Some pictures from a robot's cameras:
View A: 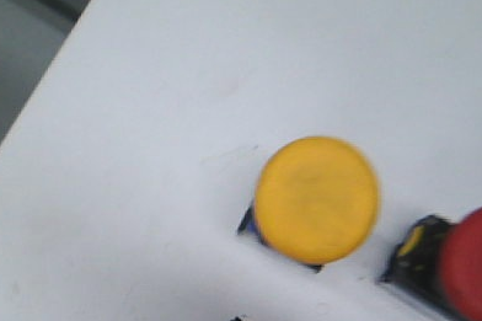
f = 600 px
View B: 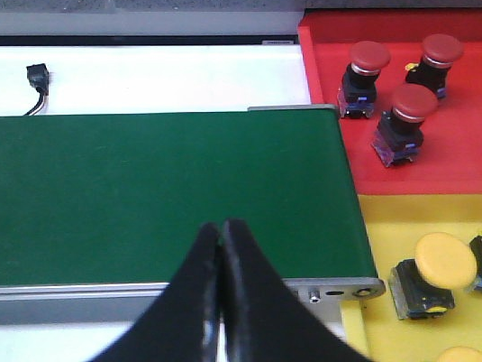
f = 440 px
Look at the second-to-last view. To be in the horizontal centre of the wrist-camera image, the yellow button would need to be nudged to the left.
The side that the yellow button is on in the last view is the right.
